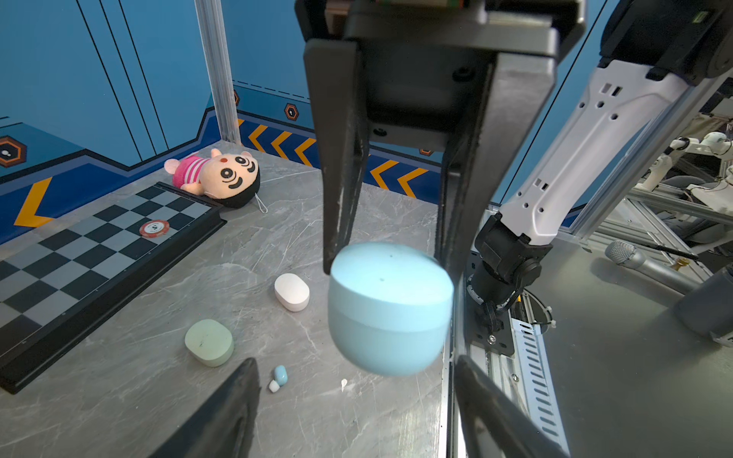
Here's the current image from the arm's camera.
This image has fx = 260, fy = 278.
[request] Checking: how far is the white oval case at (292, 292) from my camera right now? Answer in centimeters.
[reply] 38.3 cm.
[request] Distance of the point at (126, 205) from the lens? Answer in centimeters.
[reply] 45.9 cm.
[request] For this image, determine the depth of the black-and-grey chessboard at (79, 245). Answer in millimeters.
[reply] 380 mm.
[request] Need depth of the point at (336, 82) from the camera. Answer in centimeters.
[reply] 8.8 cm.
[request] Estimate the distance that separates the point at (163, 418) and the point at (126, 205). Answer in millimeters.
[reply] 356 mm.
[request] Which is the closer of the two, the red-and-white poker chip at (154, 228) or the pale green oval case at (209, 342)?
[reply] The pale green oval case.
